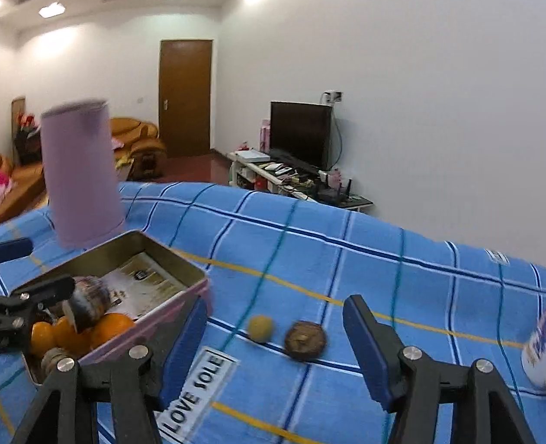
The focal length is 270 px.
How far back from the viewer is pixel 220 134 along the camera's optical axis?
3.943 meters

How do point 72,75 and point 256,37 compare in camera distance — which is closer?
point 256,37

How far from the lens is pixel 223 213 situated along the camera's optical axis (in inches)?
15.01

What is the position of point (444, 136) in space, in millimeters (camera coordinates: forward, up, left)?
(1043, 420, -829)

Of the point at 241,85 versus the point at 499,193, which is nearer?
the point at 499,193

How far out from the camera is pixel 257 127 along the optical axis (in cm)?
278.2

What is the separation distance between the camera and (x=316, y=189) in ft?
5.115

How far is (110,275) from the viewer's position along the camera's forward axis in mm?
292

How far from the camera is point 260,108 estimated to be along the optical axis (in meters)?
2.671

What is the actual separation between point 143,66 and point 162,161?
1755mm

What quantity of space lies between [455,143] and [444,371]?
1.304m

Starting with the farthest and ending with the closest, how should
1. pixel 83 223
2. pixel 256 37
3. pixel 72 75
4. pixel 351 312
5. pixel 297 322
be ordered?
pixel 72 75, pixel 256 37, pixel 83 223, pixel 297 322, pixel 351 312

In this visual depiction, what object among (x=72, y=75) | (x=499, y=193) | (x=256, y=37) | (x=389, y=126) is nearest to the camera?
(x=499, y=193)

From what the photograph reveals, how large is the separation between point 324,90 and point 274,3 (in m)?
1.361

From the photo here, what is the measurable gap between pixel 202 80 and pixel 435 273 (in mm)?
4446

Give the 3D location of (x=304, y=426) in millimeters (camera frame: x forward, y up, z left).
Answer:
(152, -150, -23)

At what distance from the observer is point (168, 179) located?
3.105 metres

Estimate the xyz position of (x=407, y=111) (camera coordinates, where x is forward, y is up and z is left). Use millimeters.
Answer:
(1200, 592, -715)

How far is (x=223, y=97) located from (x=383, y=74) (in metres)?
2.942

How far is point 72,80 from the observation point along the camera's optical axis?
2751 millimetres

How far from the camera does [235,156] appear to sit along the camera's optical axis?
2.397 m

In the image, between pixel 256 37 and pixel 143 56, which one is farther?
pixel 143 56

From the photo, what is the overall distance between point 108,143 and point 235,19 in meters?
3.749
